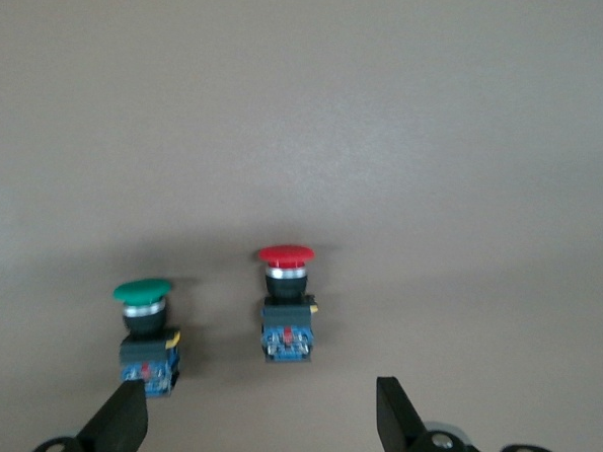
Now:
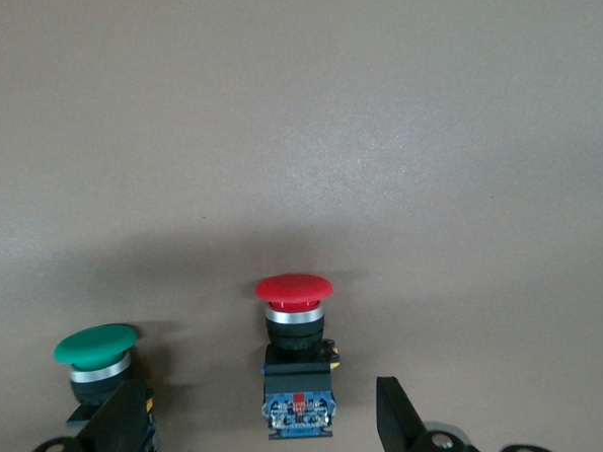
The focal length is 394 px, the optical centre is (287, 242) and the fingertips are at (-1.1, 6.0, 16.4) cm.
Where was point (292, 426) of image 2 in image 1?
[282, 353]
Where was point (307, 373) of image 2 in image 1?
[294, 314]
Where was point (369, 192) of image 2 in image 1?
[344, 186]
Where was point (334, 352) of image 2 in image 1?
[315, 302]
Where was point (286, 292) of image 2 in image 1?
[280, 255]
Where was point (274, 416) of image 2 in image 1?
[269, 345]
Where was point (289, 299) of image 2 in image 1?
[282, 260]
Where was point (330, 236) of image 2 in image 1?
[315, 219]
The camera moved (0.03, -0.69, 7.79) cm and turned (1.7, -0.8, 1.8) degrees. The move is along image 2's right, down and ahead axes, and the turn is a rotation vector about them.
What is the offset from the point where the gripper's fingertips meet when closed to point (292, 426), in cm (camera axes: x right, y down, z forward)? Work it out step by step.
Same point in image 1: (282, 353)
Lens distortion: small
Corrected for the turn = (282, 353) rotated by (-1.7, 0.8, -1.8) degrees = (291, 366)
Shift in y = 366 − 426 = -60 px
Pixels from centre = 366 − 242 = 124 px
Depth = (focal length × move down − pixels from centre × move ahead) ÷ shift = (394 × (-0.69) − 124 × 7.79) ÷ (-60) = (-271.86 − 965.96) ÷ (-60) = -1237.82 ÷ (-60) = 20.6 cm
Right of the camera = (x − centre x) × depth ÷ focal length = (292 − 287) × 20.6 ÷ 394 = 0.3 cm
Down from the camera = (y − centre y) × depth ÷ focal length = (426 − 242) × 20.6 ÷ 394 = 9.6 cm
Offset = (right, down, depth) − fingertips = (0.3, 9.6, 20.6) − (-1.1, 6.0, 16.4) = (1.4, 3.6, 4.2) cm
Between the fingers? no
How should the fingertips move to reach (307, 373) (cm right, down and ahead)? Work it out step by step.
Same point in image 1: (294, 314)
Lens distortion: small
Corrected for the turn = (294, 314) rotated by (-1.7, 0.8, -1.8) degrees = (302, 326)
Shift in y = 326 − 373 = -47 px
Pixels from centre = 326 − 242 = 84 px
Depth = (focal length × move down − pixels from centre × move ahead) ÷ shift = (394 × (-0.69) − 84 × 7.79) ÷ (-47) = (-271.86 − 654.36) ÷ (-47) = -926.22 ÷ (-47) = 19.7 cm
Right of the camera = (x − centre x) × depth ÷ focal length = (307 − 287) × 19.7 ÷ 394 = 1.0 cm
Down from the camera = (y − centre y) × depth ÷ focal length = (373 − 242) × 19.7 ÷ 394 = 6.5 cm
Offset = (right, down, depth) − fingertips = (1.0, 6.5, 19.7) − (-1.1, 6.0, 16.4) = (2.1, 0.5, 3.3) cm
Between the fingers? no
